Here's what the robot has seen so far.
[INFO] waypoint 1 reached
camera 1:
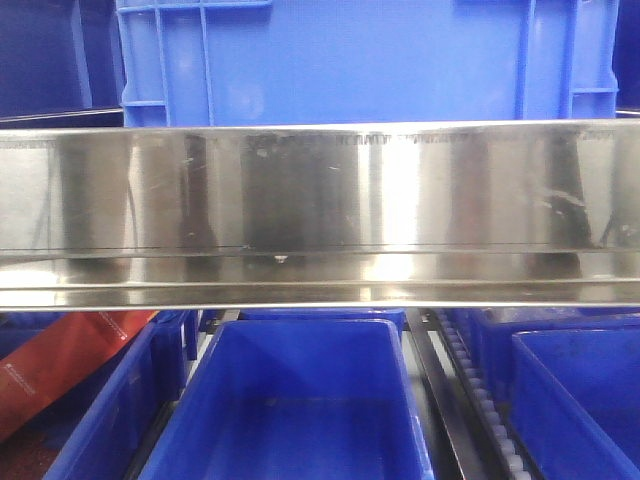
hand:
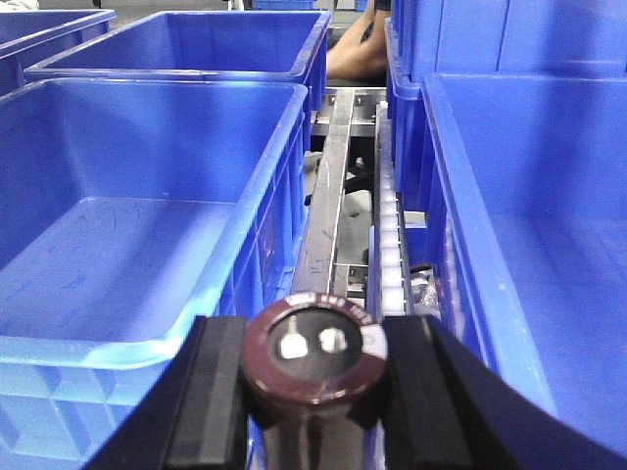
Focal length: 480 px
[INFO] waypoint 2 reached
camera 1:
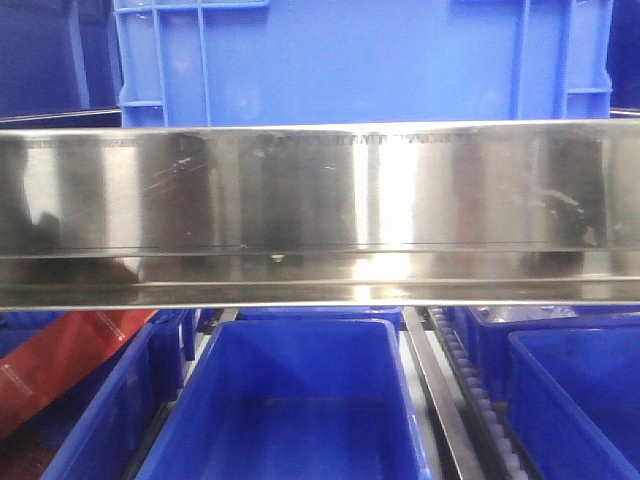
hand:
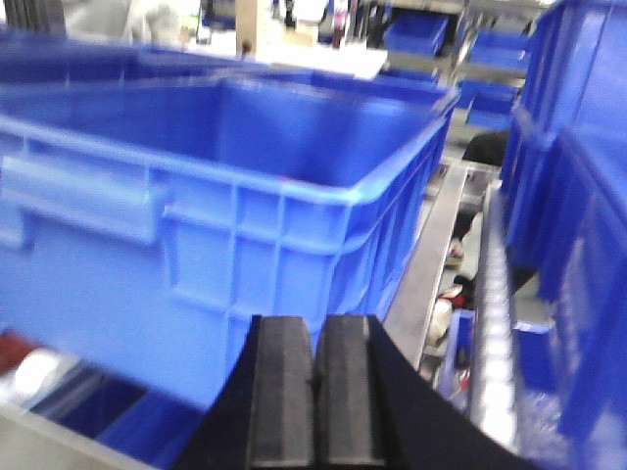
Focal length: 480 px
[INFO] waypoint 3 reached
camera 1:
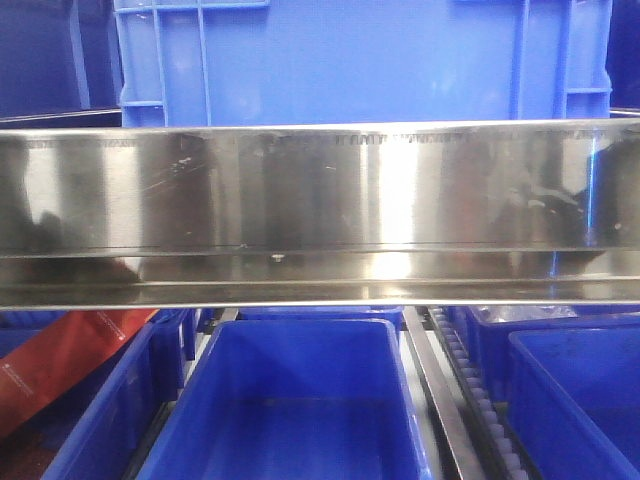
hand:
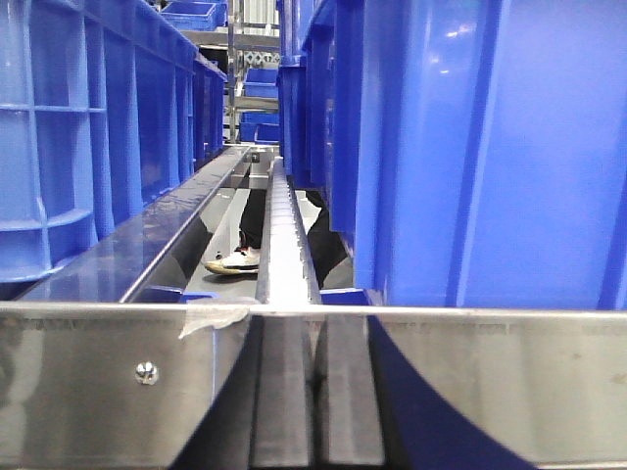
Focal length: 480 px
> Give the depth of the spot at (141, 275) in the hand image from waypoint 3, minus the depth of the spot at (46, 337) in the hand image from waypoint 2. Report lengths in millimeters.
-114 mm
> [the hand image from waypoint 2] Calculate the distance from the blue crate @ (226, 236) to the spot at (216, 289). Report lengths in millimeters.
about 35 mm
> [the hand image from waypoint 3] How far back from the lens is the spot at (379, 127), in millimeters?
about 222 mm
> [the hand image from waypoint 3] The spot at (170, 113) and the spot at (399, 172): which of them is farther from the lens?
the spot at (170, 113)
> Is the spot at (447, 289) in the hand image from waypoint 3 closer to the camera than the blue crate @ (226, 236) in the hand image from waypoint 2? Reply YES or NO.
YES
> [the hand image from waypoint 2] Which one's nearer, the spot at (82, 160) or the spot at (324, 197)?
the spot at (324, 197)
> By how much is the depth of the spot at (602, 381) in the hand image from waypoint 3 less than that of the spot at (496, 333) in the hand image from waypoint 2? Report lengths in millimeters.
299 mm
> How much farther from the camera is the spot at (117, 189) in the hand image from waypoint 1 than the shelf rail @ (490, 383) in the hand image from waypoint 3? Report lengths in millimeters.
470 mm
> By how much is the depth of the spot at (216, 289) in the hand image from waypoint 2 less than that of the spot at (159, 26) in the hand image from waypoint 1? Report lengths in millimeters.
649 mm
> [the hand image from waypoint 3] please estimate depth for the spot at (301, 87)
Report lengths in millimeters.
about 583 mm
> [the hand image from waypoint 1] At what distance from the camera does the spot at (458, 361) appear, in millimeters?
about 91 mm
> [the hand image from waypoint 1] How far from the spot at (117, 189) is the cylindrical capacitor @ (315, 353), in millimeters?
about 629 mm
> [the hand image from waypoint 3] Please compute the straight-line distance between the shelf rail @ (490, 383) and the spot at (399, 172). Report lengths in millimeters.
about 90 mm
